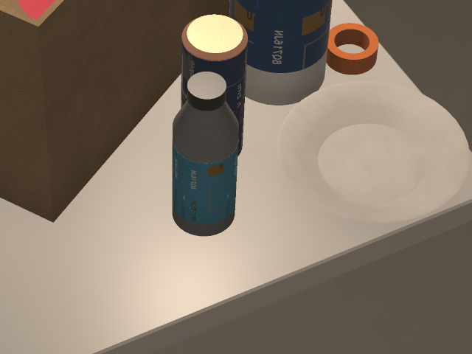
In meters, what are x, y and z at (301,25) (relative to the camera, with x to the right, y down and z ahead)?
(0.055, -0.127, 1.419)

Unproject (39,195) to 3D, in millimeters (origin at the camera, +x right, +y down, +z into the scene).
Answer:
(-160, 15, 1372)

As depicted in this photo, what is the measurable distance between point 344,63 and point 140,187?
0.227 meters

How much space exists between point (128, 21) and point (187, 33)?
51 millimetres

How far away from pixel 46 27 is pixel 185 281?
24.5cm

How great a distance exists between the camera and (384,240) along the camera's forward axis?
54.87 inches

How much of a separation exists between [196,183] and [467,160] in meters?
0.243

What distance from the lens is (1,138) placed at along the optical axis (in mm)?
1345

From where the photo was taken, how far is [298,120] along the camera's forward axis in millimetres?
1451

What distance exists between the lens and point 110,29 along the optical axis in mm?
1337

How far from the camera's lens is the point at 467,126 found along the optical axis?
91.97 inches

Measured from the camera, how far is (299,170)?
141.6 cm

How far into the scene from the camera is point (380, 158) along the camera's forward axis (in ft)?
4.732

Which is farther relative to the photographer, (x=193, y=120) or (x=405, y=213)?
(x=405, y=213)

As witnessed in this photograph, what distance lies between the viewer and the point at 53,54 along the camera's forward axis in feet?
4.149

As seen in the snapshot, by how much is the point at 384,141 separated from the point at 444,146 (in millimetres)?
52

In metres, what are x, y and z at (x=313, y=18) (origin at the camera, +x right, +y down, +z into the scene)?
(0.066, -0.133, 1.421)

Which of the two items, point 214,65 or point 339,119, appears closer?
point 214,65

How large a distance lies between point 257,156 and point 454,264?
30.83 inches

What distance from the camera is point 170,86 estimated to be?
1.498 metres
